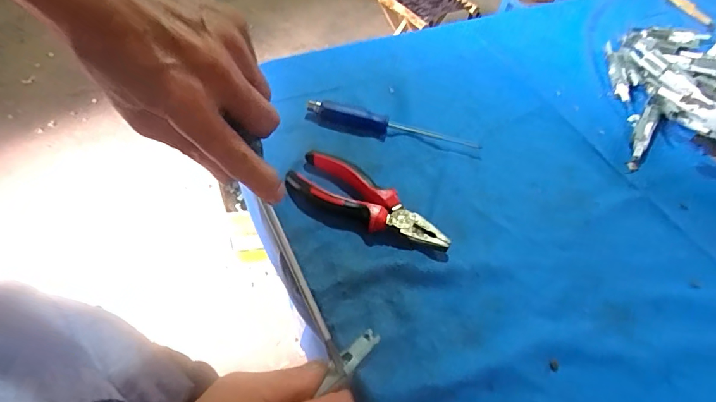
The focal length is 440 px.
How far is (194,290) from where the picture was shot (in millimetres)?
1065

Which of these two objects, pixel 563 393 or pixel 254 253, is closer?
pixel 563 393

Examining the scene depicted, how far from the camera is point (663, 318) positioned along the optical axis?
1.176 ft

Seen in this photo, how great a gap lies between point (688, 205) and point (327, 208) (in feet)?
1.204

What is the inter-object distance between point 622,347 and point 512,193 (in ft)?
0.536

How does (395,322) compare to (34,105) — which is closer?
(395,322)

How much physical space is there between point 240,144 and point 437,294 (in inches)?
7.76

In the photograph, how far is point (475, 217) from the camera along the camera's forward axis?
1.342 ft

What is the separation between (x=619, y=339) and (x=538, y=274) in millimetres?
76

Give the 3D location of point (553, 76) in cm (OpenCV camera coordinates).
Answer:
(25.3, -16.1, 56.2)

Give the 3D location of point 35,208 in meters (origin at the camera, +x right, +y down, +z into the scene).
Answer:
(-0.912, 0.021, 1.232)

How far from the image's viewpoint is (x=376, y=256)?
370 millimetres

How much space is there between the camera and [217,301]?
1040 millimetres

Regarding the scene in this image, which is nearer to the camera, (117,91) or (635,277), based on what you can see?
(117,91)

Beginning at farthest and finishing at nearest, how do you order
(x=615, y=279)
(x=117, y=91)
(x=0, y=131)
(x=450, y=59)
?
(x=0, y=131), (x=450, y=59), (x=615, y=279), (x=117, y=91)

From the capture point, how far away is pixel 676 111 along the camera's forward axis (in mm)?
514

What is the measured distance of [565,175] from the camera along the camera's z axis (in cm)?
45.9

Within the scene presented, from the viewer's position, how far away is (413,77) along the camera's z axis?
0.546 metres

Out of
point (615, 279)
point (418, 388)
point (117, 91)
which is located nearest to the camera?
point (117, 91)

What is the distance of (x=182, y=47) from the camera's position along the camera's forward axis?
0.233 m

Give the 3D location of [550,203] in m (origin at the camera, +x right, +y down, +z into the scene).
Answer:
(0.190, 0.003, 0.431)

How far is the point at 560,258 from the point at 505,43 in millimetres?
336

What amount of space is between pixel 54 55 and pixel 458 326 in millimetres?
1712
